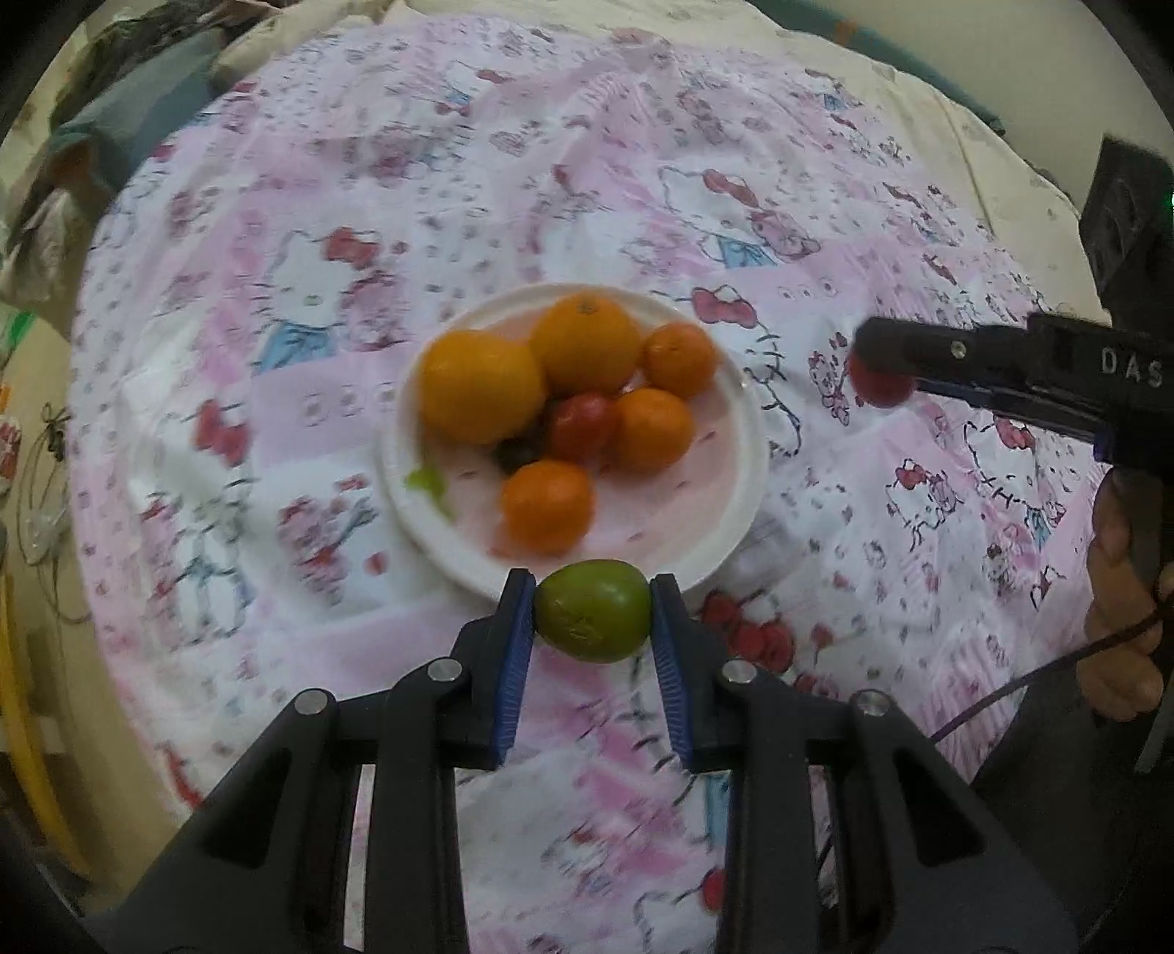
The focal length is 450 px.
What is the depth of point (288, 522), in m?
0.186
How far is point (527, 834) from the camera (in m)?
0.158
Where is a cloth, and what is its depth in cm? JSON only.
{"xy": [434, 166], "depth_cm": 30.5}
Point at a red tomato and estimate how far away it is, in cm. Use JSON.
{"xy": [580, 425], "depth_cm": 21.3}
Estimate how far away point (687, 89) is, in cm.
35.0
